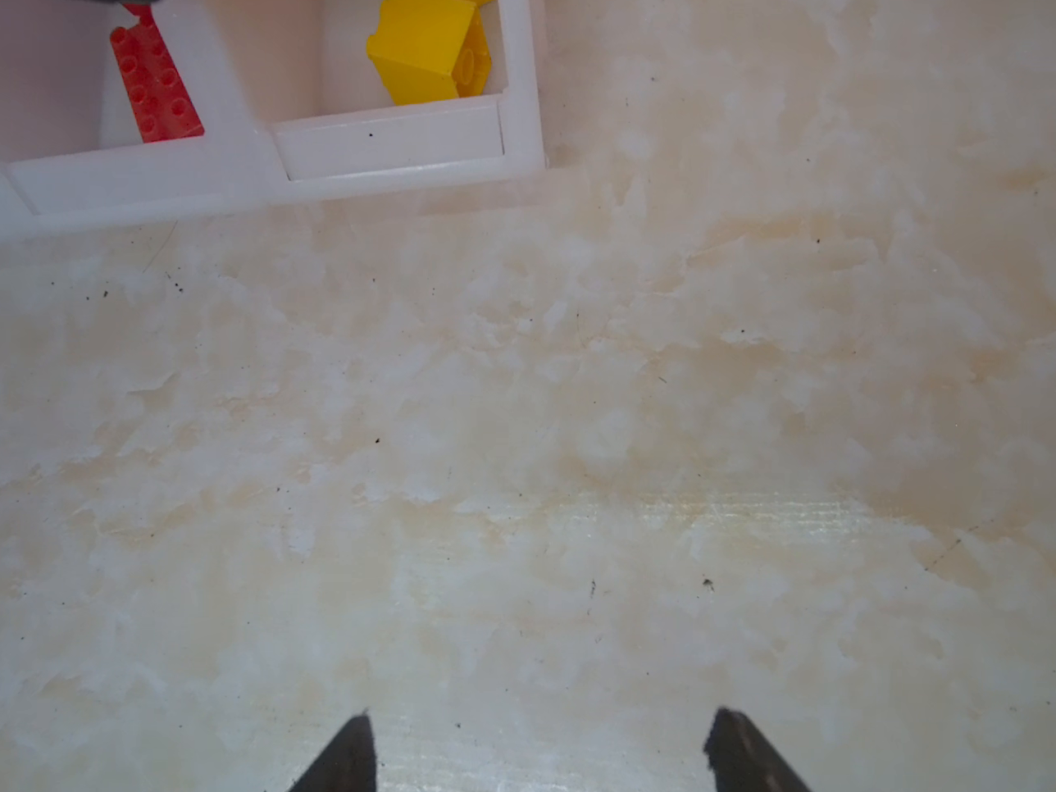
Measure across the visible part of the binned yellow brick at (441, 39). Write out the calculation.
Actual size ≈ 4.9 cm
Edge pixels: (366, 48), (484, 34)
Size in the image = √((484 − 366)² + (48 − 34)²) = 119 px
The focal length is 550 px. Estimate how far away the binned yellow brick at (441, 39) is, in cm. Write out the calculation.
Depth = focal length × actual size ÷ size in the image = 550 × 4.9 ÷ 119 = 22.6 cm
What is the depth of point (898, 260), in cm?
22.5
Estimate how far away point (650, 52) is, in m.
0.250
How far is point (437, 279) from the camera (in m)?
0.250
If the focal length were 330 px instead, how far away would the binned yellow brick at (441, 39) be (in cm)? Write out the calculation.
Depth = focal length × actual size ÷ size in the image = 330 × 4.9 ÷ 119 = 13.6 cm
